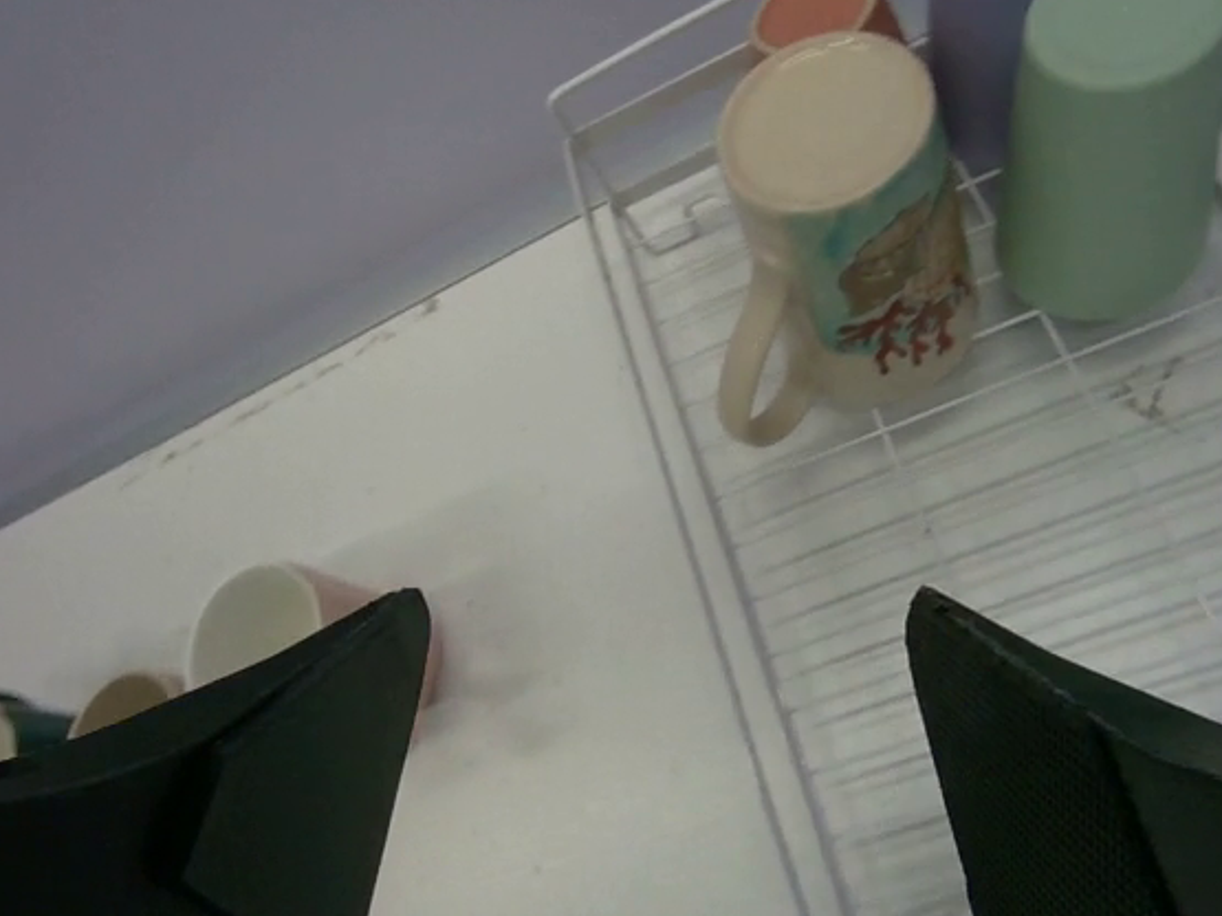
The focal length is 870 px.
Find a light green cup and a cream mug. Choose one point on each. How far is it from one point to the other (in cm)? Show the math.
Light green cup: pixel (1128, 31), depth ≈ 27.1 cm
Cream mug: pixel (831, 137), depth ≈ 28.5 cm
Gap across the image ≈ 9.6 cm
Depth gap = 28.5 - 27.1 = 1.4 cm
Distance = sqrt(gap across the image^2 + depth gap^2) = sqrt(9.6^2 + 1.4^2) = 9.7 cm
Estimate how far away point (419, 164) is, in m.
0.522
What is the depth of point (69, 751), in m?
0.081
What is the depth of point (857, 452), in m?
0.444
